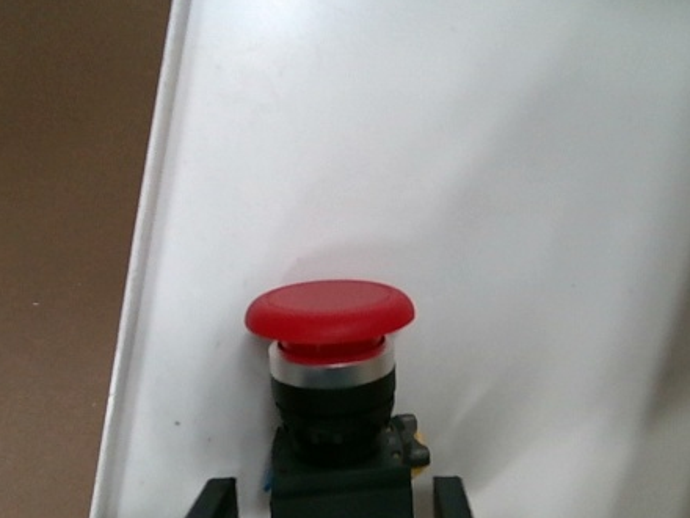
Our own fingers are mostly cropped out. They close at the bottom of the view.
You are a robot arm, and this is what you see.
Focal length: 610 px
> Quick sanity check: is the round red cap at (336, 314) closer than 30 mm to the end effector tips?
No.
